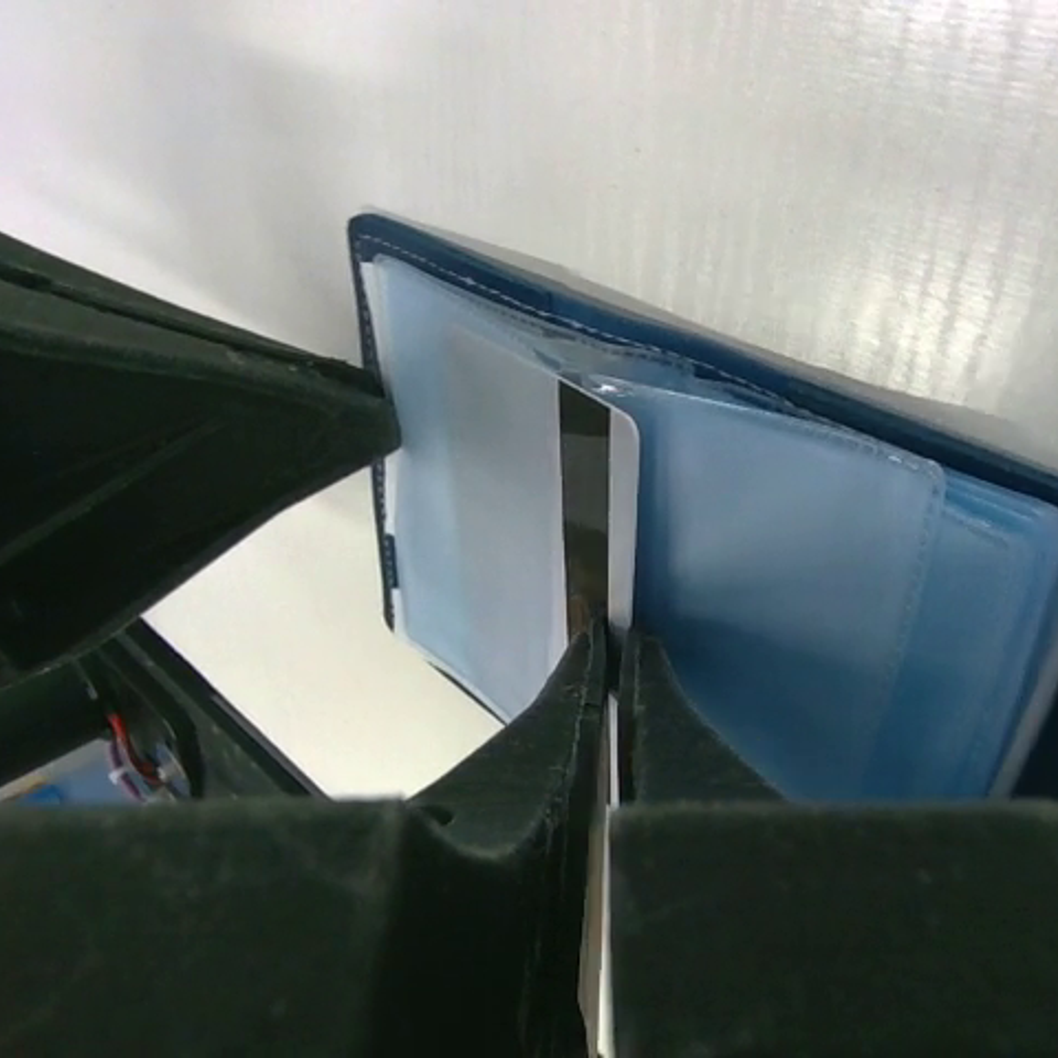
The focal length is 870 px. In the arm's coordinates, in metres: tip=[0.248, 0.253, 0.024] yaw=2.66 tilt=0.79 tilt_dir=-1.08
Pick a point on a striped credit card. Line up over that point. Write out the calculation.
Striped credit card: at (600, 497)
Where the gripper would land: (656, 624)
Offset right in the image ≈ -0.001 m
Offset up in the image ≈ 0.029 m
Image right, in the arm's axes = (cos(yaw), sin(yaw)) = (cos(2.66), sin(2.66)) = (-0.886, 0.463)
Image up, in the arm's axes = (-sin(yaw), cos(yaw)) = (-0.463, -0.886)
Move = offset right · image right + offset up · image up = -0.001 · (-0.886, 0.463) + 0.029 · (-0.463, -0.886) = (-0.013, -0.026) m
Target = tip + move = (0.248, 0.253) + (-0.013, -0.026) = (0.235, 0.227) m
Distance to move = √((-0.013)² + (-0.026)²) = 0.029 m
Lined up already (within 0.02 m)? 0.029 ≥ 0.02, so no
